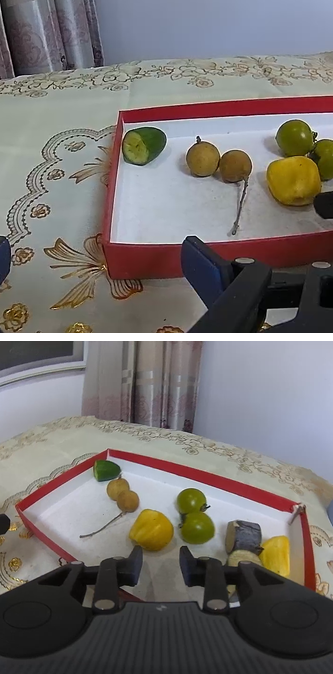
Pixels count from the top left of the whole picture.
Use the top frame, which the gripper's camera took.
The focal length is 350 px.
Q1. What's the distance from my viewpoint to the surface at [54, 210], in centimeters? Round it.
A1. 28 cm.

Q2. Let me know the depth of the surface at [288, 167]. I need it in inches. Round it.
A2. Looks like 11 in.

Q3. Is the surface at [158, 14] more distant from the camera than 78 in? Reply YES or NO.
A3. NO

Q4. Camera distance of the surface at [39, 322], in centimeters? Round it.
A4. It's about 19 cm away.

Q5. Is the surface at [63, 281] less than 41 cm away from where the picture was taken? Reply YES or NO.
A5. YES

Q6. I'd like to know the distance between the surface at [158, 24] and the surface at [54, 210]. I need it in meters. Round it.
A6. My estimate is 1.06 m.

